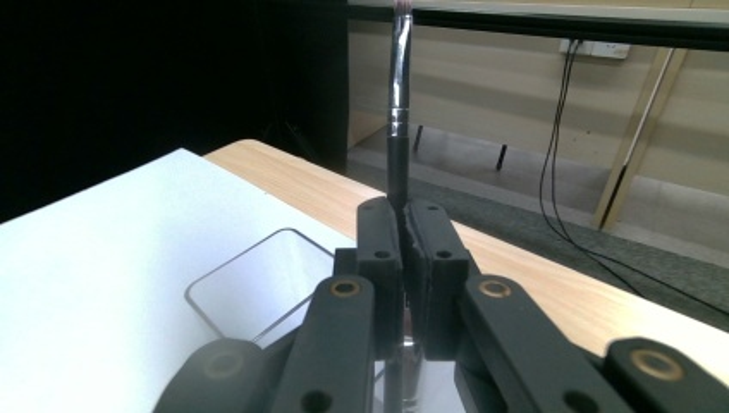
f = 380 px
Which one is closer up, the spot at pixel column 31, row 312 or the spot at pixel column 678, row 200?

the spot at pixel column 31, row 312

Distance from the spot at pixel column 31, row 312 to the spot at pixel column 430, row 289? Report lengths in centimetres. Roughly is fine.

35 cm

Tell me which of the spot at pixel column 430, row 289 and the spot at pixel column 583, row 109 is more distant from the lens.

the spot at pixel column 583, row 109

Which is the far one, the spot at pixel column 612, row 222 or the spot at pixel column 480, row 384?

the spot at pixel column 612, row 222

